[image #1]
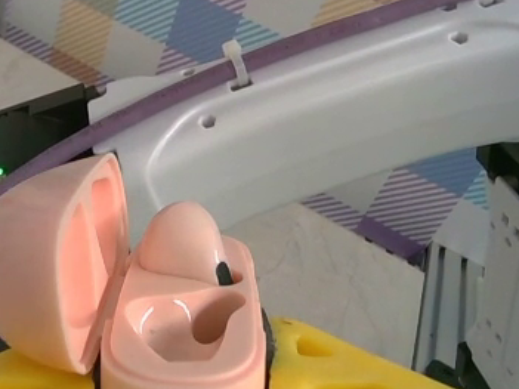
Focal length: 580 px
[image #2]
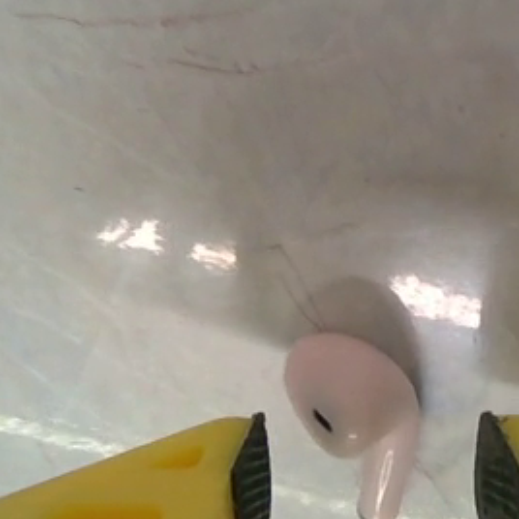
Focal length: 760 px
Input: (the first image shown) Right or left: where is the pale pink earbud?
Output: left
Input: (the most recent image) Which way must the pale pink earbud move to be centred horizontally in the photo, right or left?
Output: left
